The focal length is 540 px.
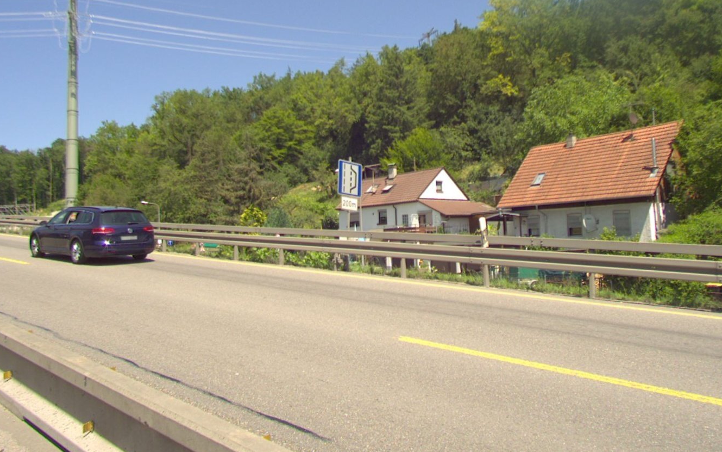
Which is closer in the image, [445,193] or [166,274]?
[166,274]

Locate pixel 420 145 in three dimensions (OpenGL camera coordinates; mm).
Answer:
(6479, 8523, -58504)

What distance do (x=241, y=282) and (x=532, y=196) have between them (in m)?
28.8

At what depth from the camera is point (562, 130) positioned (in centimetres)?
4288

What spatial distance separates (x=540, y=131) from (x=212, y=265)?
38.6 meters

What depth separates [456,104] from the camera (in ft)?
240

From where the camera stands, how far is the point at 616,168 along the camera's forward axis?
107 ft

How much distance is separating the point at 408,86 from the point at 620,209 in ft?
137

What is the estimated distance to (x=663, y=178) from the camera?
31.2m

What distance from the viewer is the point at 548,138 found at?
47731 millimetres

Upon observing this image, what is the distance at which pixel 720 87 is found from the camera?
44.2m

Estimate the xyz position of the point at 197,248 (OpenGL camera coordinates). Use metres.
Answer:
(-5.10, -0.66, -16.99)

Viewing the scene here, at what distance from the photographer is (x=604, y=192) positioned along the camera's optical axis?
3166 centimetres

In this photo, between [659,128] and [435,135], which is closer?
[659,128]

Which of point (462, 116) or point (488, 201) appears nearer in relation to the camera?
point (488, 201)

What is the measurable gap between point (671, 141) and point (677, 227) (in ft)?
22.0

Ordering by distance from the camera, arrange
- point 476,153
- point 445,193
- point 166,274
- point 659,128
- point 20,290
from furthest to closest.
point 476,153, point 445,193, point 659,128, point 166,274, point 20,290

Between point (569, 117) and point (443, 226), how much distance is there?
1411 centimetres

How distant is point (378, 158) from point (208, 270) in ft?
193

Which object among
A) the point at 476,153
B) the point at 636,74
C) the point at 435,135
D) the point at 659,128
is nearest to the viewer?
the point at 659,128

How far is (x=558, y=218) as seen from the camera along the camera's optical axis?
34722 mm

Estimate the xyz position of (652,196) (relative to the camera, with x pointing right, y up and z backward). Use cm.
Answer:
(1558, 157, -2899)

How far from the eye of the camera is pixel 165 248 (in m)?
12.9
